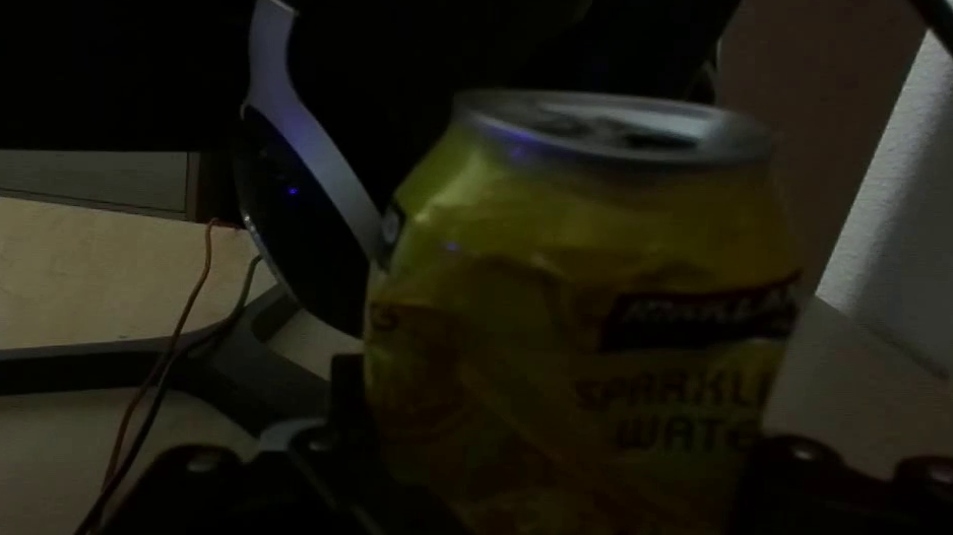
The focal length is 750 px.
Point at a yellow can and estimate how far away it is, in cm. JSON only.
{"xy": [575, 287], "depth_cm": 11.6}
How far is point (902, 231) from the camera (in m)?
0.620
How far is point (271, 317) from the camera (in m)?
0.491
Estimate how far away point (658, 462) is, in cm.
13.1
